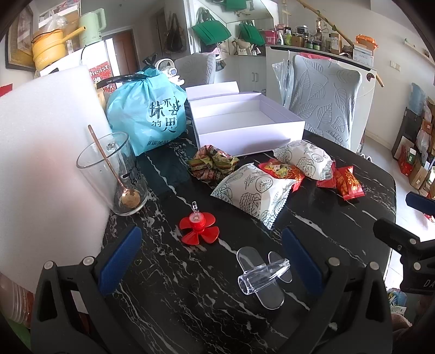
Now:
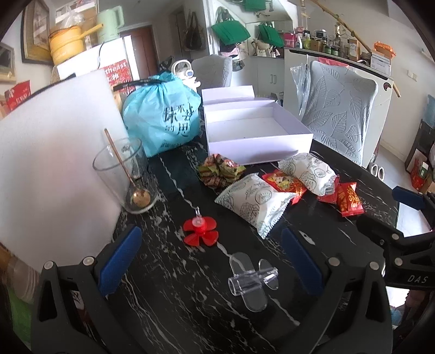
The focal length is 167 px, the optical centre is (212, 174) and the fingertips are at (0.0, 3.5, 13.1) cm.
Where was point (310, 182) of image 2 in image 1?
[309, 168]
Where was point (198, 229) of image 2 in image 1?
[196, 226]
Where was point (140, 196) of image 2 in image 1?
[130, 195]
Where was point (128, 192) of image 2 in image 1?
[116, 193]
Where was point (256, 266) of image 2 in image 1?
[266, 259]
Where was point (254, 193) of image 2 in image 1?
[254, 181]
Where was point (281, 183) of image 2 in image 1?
[279, 171]
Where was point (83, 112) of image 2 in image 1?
[65, 108]
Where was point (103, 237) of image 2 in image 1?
[91, 244]
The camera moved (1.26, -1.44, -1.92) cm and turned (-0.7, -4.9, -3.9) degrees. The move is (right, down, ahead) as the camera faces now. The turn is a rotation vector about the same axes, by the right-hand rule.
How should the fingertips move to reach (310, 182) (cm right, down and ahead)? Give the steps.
Match in image 1: (309, 168)
Lens distortion: significant, but it mostly cancels in the depth
With the camera's turn undone = (309, 168) rotated by (0.7, 4.9, 3.9) degrees = (329, 173)
Disparity in x = 329 - 310 = 19 px
Pixels from centre = 329 - 212 = 117 px
Depth = (focal length · move right - pixels from centre · move ahead) / disparity = (167 · 1.26 - 117 · (-1.92)) / 19 = (210.42 - (-224.64)) / 19 = 435.06 / 19 = 22.9 cm
Right of the camera ≈ 15.4 cm
Down from the camera ≈ 1.2 cm
Offset = (right, down, depth) - fingertips = (15.4, 1.2, 22.9) - (0.0, 3.5, 13.1) = (15.4, -2.3, 9.8) cm
Would closing now pinch that exact spot? no
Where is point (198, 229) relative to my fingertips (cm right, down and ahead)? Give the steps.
Match in image 1: (196, 226)
Lens distortion: small
With the camera's turn undone = (196, 226) rotated by (0.7, 4.9, 3.9) degrees = (207, 223)
Disparity in x = 207 - 198 = 9 px, too small to triangulate
Depth ≈ 21.1 cm
Right of the camera ≈ -1.9 cm
Down from the camera ≈ 7.2 cm
Offset = (right, down, depth) - fingertips = (-1.9, 7.2, 21.1) - (0.0, 3.5, 13.1) = (-1.9, 3.7, 8.0) cm
Would closing now pinch that exact spot? no
